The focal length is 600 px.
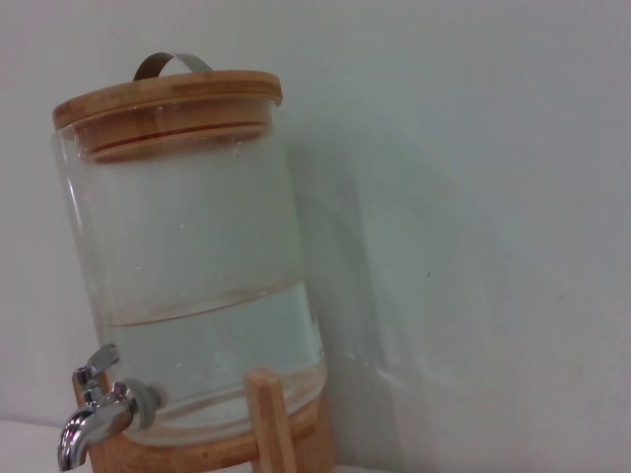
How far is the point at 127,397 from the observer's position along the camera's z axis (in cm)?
36.5

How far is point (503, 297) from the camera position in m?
0.432

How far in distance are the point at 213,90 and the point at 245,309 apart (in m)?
0.136

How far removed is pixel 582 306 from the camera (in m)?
0.405

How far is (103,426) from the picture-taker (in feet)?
1.160

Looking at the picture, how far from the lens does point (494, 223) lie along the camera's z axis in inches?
16.78

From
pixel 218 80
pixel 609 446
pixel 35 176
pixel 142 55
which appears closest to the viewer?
pixel 218 80

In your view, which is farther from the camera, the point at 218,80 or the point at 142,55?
the point at 142,55

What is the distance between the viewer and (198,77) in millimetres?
351

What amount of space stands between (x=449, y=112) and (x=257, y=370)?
225 millimetres

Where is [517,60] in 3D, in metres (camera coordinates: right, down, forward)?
(0.129, -0.119, 0.399)

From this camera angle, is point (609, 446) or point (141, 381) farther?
point (609, 446)

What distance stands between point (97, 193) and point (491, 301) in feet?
0.921

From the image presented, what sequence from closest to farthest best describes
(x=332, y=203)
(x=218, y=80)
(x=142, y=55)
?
(x=218, y=80) → (x=332, y=203) → (x=142, y=55)

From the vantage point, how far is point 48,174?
0.698 m

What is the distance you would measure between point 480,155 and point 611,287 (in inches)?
4.83

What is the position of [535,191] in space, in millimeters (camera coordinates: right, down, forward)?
(145, -33, 407)

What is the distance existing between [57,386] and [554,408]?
0.617 metres

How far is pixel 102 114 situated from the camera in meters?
0.352

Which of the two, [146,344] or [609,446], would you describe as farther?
[609,446]

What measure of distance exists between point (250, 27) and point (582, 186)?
296 mm

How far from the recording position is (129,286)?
1.223ft

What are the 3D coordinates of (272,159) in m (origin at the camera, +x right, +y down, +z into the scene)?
(-0.034, -0.054, 0.402)
